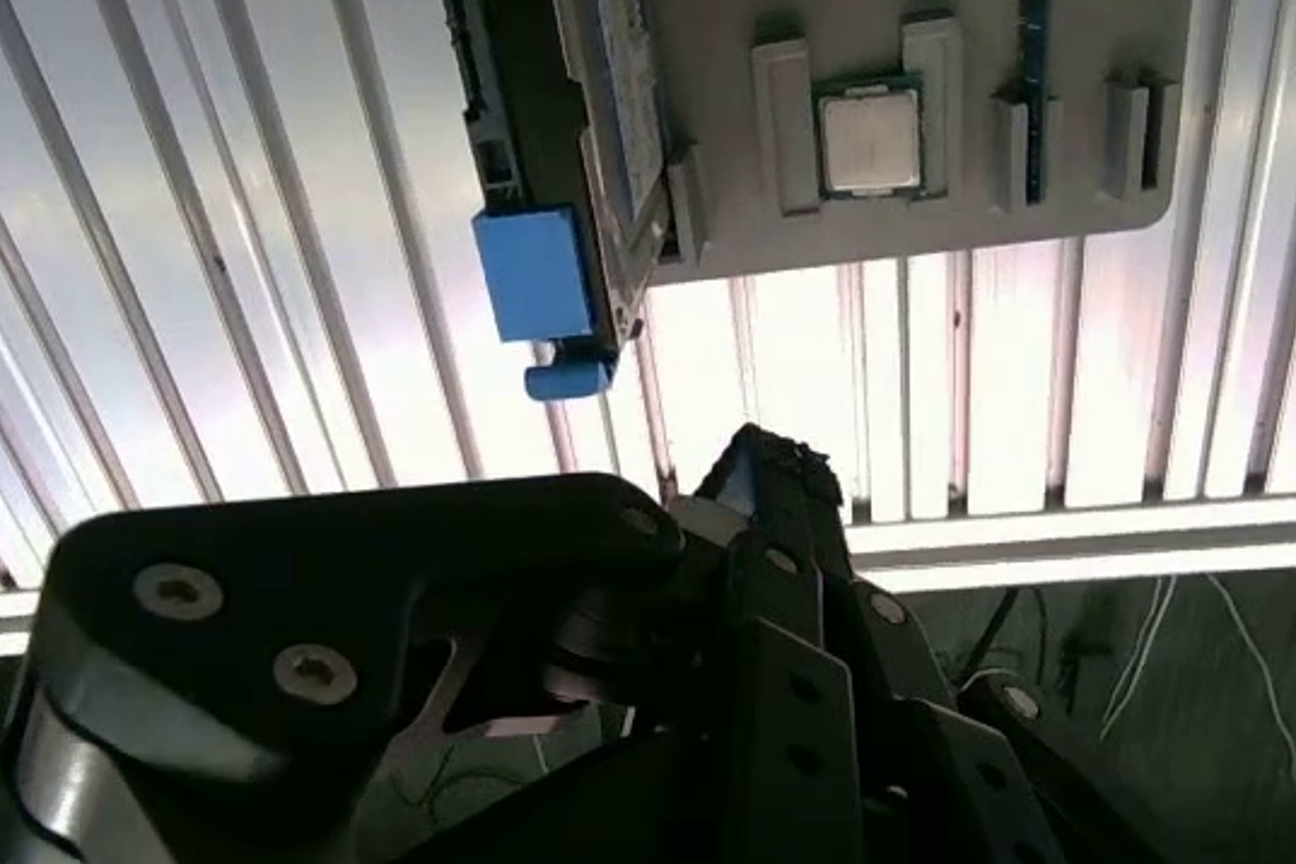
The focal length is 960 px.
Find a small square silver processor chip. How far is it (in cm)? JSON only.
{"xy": [870, 126], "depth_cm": 31.0}
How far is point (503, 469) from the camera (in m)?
0.404
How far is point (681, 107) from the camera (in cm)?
31.7
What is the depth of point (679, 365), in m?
0.376
